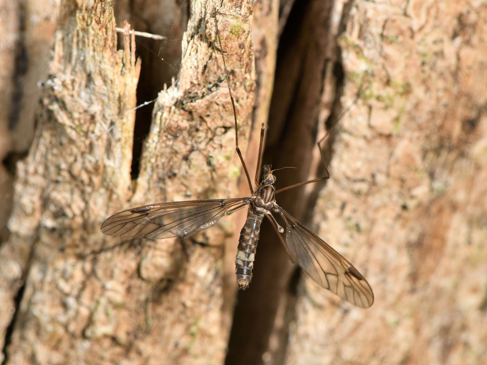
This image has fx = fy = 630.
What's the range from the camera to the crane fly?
7.0 cm
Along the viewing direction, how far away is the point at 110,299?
6.8 cm
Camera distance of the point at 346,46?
6.7 cm
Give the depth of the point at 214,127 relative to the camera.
6.4 cm
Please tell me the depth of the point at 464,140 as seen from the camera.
7.4 cm
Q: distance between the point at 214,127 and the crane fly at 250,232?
1.3 cm
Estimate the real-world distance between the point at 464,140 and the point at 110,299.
4.5 cm
